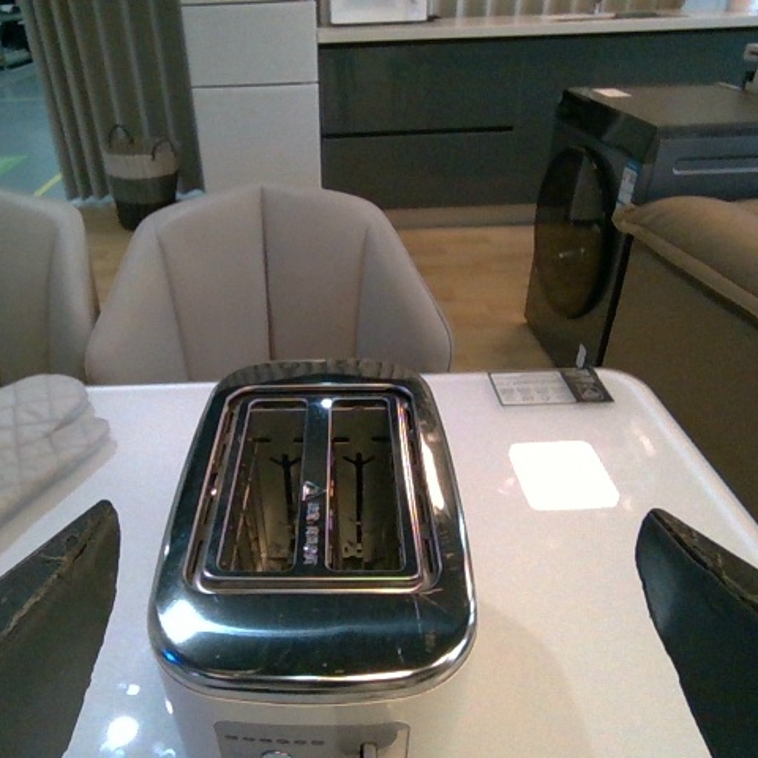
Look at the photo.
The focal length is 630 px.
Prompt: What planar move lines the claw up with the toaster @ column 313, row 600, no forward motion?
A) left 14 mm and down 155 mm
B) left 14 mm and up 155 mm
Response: A)

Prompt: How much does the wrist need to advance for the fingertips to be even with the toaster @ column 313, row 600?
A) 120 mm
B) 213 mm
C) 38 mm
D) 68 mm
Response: A)

